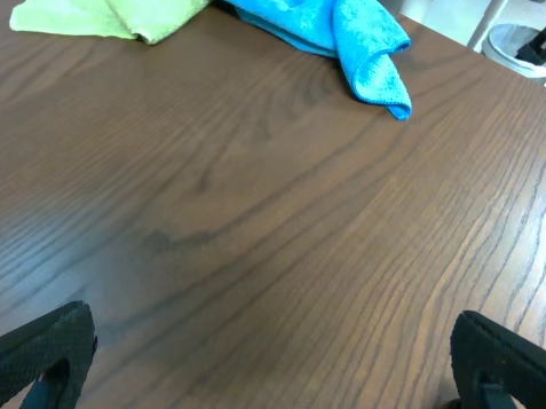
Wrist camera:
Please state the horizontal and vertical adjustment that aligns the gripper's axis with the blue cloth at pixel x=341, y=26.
right: 6.4 cm, up: 7.6 cm
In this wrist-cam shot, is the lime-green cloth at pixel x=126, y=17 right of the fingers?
no
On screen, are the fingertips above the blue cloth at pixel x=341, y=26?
no
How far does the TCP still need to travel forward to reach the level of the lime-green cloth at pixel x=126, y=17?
32.6 cm
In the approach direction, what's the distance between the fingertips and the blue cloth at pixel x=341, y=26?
31.1 cm
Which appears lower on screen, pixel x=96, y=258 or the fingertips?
the fingertips
